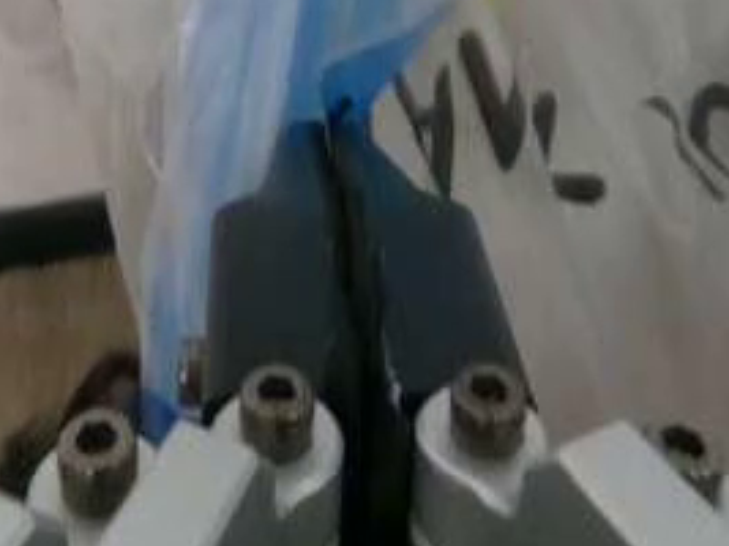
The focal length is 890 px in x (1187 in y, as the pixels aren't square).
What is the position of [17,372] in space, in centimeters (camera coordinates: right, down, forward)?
(-24.2, 5.3, 60.1)

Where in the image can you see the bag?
(662, 6)

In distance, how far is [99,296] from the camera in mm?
647

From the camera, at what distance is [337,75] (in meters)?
0.138

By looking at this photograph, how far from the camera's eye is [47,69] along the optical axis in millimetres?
514

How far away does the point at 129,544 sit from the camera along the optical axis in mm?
72

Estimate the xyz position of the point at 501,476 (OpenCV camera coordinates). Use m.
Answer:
(0.013, 0.015, 0.090)

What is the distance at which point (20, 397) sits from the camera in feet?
1.951

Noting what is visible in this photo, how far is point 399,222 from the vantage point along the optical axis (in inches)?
4.62

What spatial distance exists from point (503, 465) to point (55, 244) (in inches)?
23.21

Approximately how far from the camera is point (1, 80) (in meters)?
0.503

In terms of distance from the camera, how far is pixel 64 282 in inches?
25.19
